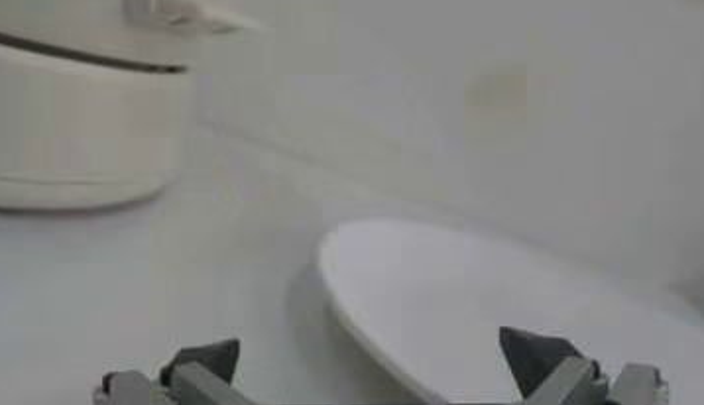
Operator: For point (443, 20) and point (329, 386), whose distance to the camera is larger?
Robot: Looks like point (443, 20).
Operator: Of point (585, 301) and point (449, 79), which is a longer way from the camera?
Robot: Point (449, 79) is deeper.
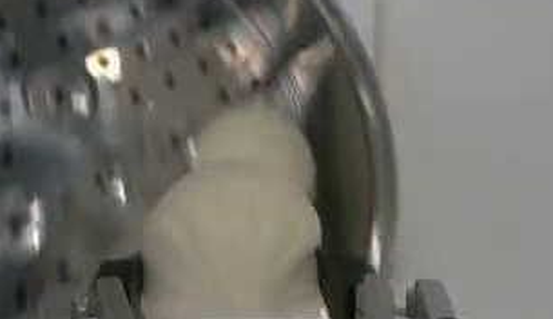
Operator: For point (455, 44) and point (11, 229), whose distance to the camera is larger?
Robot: Looks like point (455, 44).
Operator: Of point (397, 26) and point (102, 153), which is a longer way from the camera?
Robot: Point (397, 26) is deeper.
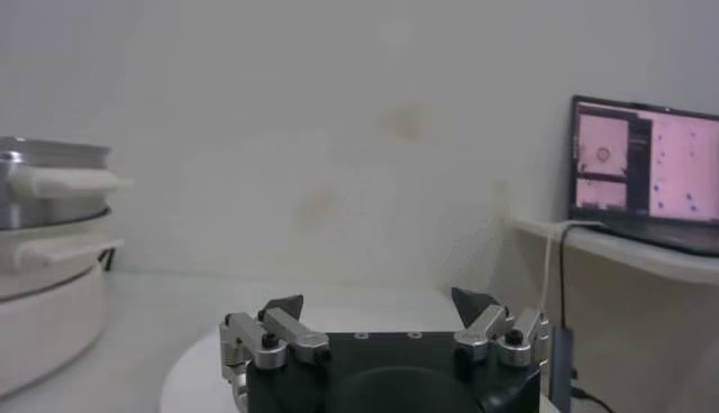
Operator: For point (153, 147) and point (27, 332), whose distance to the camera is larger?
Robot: Looks like point (153, 147).
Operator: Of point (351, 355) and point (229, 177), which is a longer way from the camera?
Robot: Point (229, 177) is deeper.
